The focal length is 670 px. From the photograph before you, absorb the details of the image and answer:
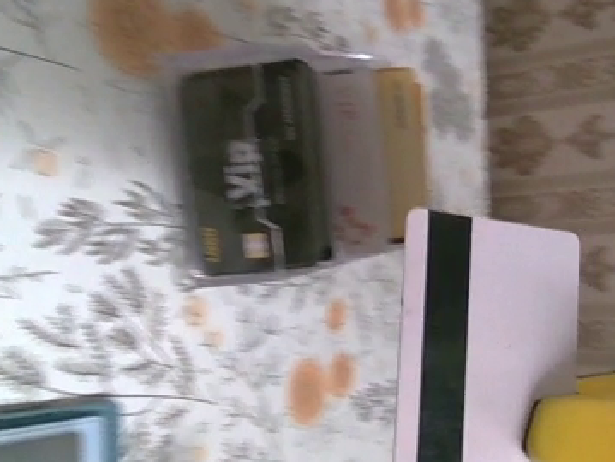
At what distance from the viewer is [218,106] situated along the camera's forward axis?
0.986ft

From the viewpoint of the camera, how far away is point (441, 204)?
584mm

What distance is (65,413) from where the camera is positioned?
246 millimetres

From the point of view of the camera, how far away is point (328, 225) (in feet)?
1.012

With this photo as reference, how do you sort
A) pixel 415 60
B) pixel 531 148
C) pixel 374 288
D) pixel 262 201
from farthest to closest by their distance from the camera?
pixel 531 148, pixel 415 60, pixel 374 288, pixel 262 201

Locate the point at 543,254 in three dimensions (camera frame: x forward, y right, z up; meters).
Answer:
(0.165, 0.059, -0.006)

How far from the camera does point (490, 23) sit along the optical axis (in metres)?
0.775

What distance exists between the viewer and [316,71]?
313 millimetres

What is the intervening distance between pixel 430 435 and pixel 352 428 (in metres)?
0.296

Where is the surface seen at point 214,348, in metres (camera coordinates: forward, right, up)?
(0.325, -0.045, -0.057)

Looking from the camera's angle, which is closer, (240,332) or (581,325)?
(240,332)

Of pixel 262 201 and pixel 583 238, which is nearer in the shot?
pixel 262 201

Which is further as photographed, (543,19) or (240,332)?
(543,19)

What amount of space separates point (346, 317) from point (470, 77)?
343 mm

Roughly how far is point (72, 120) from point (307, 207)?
0.103 meters

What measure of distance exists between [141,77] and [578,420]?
0.226 meters

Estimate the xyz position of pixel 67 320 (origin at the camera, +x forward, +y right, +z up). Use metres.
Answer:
(0.256, -0.091, -0.034)

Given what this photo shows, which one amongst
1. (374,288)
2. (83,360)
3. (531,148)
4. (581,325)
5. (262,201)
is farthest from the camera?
(531,148)

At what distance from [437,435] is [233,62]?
23.4 cm

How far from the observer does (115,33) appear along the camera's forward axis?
0.936 ft

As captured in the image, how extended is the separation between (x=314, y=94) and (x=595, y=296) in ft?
1.654

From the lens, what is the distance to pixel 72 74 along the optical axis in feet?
0.871

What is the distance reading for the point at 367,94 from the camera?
0.332 meters
